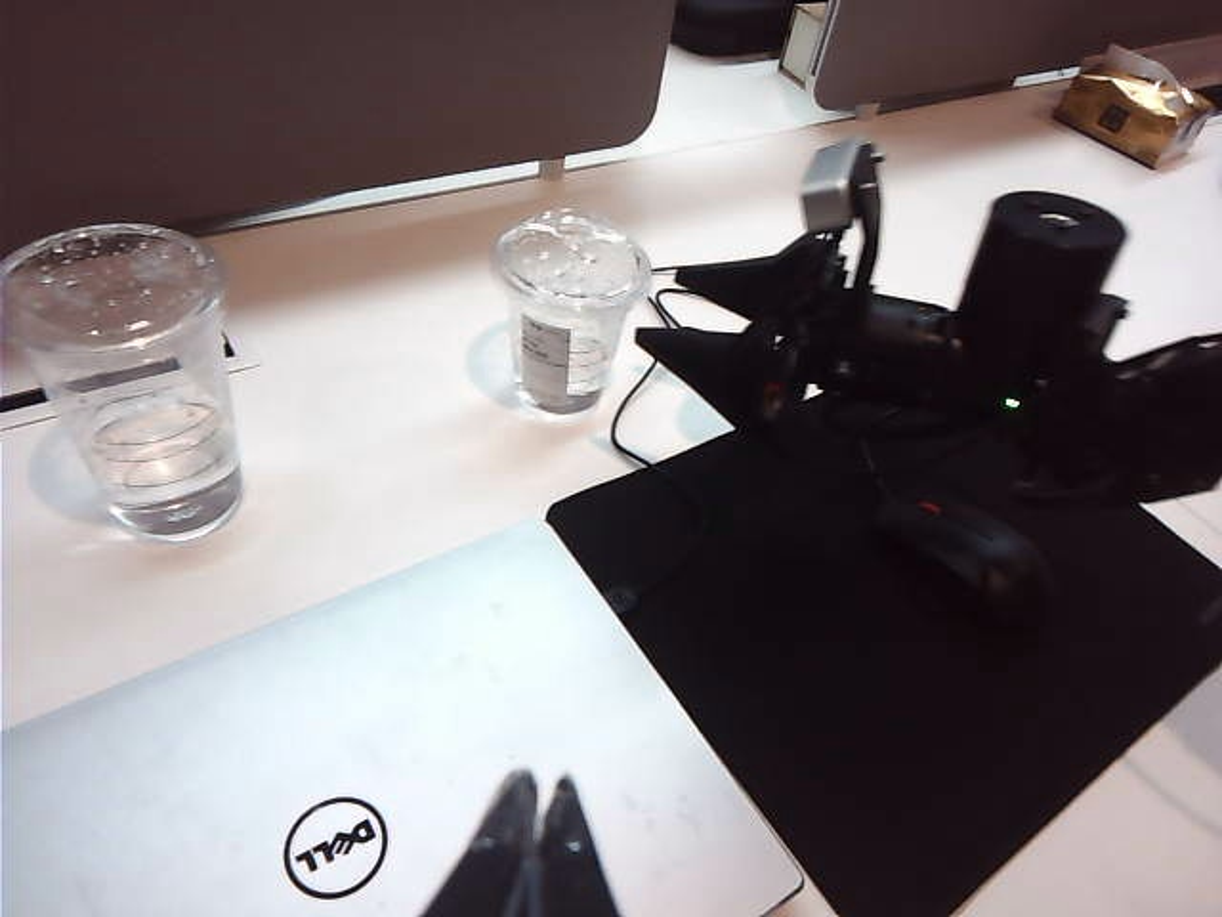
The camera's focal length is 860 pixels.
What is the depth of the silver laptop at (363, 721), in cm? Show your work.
Real size ~ 29.0 cm
Edge pixels: (31, 721), (688, 721)
Size in the image = 688 - 31 = 657 px
Distance = focal length * real size / size in the image = 860 * 29.0 / 657 = 38.0 cm
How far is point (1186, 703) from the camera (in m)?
0.489
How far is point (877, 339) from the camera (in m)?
0.449
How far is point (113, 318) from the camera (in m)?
0.373
